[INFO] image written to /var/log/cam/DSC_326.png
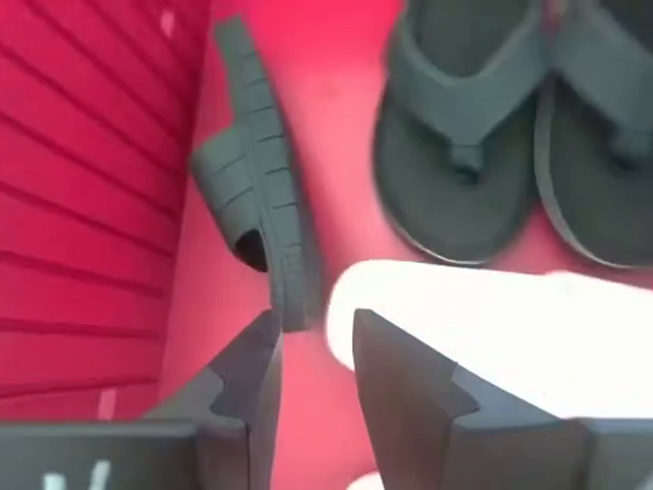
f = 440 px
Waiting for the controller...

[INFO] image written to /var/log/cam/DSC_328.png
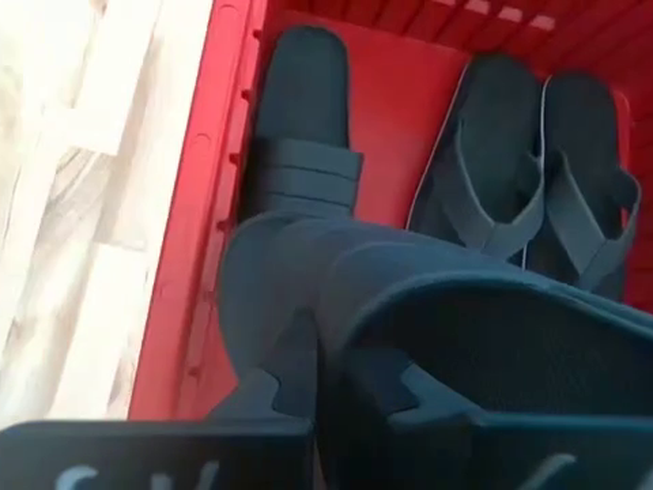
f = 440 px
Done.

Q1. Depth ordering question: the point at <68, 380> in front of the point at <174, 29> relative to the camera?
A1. yes

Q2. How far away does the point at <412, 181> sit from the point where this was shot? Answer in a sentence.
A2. The camera is separated from the point at <412, 181> by 0.43 m.

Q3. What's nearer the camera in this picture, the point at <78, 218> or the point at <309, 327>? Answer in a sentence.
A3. Comparing how far the point at <78, 218> and the point at <309, 327> are from the camera, the nearer is the point at <309, 327>.

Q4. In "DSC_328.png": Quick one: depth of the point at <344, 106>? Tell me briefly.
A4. The point at <344, 106> sits 0.40 m from the camera.

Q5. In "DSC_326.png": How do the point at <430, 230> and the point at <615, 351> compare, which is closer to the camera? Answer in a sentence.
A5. Looking at the point at <430, 230> and the point at <615, 351>, what sits nearer the lens is the point at <615, 351>.

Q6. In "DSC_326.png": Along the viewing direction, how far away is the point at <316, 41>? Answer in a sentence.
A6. Along the camera's viewing axis, the point at <316, 41> is 0.37 m out.

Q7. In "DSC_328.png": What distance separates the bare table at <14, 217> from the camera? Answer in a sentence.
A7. Seen from the camera, the bare table at <14, 217> lies at a depth of 0.35 m.

